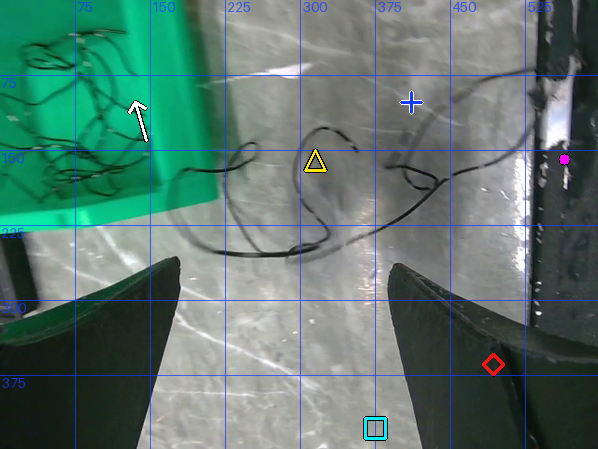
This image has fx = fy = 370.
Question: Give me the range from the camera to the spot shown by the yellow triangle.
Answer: 205 millimetres

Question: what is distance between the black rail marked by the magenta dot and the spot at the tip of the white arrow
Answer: 240 millimetres

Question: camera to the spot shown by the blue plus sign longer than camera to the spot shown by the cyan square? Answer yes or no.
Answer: No

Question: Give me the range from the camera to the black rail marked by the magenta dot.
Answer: 161 millimetres

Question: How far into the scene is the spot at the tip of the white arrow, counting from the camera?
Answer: 234 millimetres

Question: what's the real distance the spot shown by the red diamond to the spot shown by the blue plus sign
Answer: 143 millimetres

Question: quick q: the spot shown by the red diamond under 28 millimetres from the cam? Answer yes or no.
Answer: No

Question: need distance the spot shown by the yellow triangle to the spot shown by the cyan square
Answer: 172 millimetres

